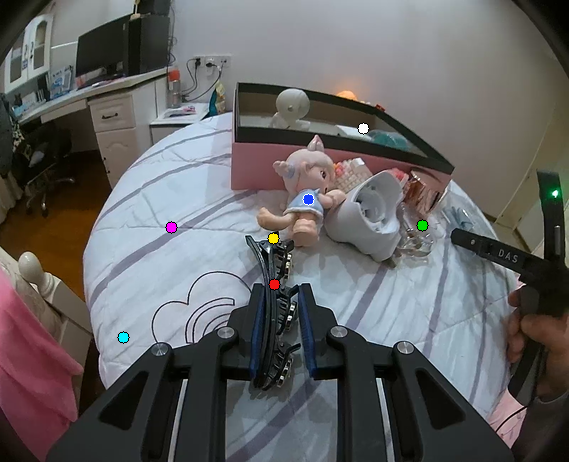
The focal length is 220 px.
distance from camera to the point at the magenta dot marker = 0.145 m
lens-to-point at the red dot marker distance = 0.111 m
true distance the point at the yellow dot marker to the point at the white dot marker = 0.366 m
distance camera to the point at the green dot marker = 0.203 m
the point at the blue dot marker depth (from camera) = 0.141 m
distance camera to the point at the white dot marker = 0.382 m
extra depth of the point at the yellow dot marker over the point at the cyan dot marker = 0.053 m
